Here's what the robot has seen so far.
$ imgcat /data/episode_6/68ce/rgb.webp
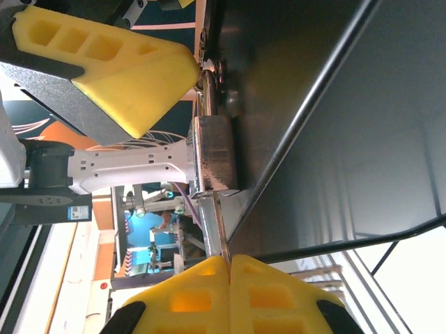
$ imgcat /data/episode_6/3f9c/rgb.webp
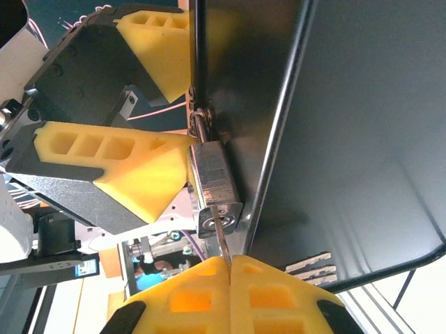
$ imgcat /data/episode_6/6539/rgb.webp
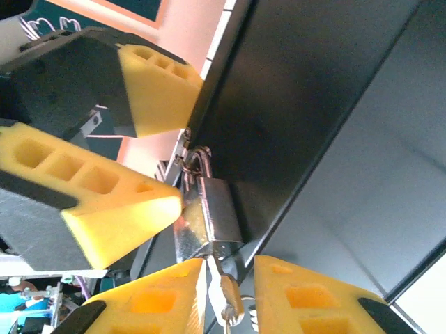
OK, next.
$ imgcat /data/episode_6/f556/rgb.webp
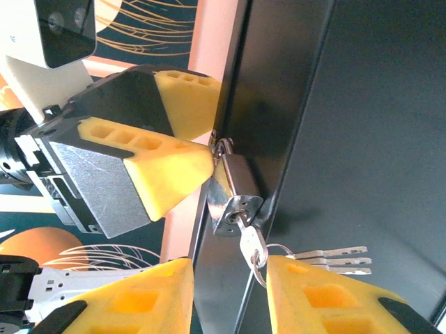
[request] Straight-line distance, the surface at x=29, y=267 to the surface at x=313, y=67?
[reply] 0.476 metres
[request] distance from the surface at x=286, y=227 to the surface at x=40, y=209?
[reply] 0.739 metres
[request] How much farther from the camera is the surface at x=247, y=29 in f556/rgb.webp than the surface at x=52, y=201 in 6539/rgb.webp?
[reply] 0.061 metres
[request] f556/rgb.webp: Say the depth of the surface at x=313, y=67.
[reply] 0.097 metres
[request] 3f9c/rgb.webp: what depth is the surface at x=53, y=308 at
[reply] 3.267 metres
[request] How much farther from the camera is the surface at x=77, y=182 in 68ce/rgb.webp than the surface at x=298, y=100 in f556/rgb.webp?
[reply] 0.323 metres
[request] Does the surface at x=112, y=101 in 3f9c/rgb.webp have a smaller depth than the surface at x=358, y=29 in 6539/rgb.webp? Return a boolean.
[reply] false
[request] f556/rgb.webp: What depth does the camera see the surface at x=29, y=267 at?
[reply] 0.402 metres
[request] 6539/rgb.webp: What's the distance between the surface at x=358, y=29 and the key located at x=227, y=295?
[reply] 0.083 metres
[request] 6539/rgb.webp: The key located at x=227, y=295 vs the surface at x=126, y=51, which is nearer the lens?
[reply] the key located at x=227, y=295
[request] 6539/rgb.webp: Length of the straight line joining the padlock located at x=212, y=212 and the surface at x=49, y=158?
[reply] 0.057 metres
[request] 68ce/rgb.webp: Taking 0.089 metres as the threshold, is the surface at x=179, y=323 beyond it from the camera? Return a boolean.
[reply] false
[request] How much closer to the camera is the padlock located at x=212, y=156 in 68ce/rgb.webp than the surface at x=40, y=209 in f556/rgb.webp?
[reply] 0.568 metres
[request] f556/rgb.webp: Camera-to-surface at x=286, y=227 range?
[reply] 0.117 metres
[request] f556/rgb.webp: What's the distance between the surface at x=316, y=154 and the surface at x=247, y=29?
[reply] 0.077 metres
